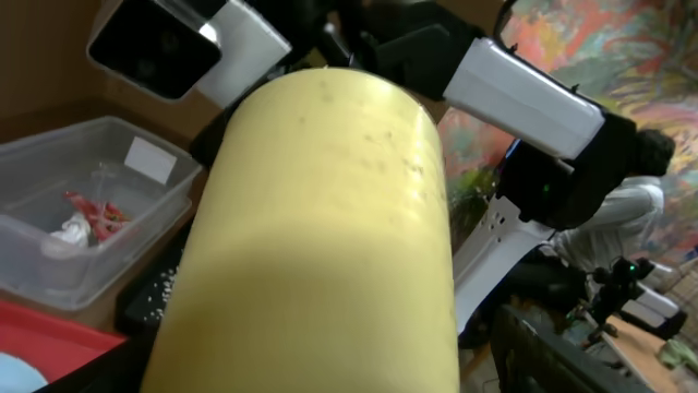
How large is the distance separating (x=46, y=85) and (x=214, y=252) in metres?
0.88

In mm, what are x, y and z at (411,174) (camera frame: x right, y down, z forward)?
(15, -6, 83)

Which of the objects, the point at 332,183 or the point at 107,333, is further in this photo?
the point at 107,333

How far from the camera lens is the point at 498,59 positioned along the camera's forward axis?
0.27 meters

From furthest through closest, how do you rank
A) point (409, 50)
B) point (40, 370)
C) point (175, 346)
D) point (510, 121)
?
point (40, 370) → point (510, 121) → point (409, 50) → point (175, 346)

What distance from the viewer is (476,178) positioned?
2.55 m

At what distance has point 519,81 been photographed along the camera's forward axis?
28.9 cm

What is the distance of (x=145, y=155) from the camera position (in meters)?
0.63

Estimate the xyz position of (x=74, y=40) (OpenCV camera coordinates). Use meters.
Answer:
(-0.549, -0.313, 0.698)

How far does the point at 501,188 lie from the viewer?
1.362 ft

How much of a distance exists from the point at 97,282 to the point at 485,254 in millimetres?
483

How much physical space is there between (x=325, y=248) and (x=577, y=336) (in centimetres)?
180.1

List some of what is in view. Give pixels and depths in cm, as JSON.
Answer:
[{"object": "red wrapper", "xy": [96, 211], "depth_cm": 51.1}, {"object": "white scrap", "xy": [71, 230], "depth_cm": 46.4}]

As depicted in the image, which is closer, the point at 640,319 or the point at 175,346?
the point at 175,346

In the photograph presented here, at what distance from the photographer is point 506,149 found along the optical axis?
2.48m

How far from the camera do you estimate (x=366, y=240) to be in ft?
0.22

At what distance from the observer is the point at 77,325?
387 millimetres

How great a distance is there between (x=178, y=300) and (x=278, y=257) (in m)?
0.02
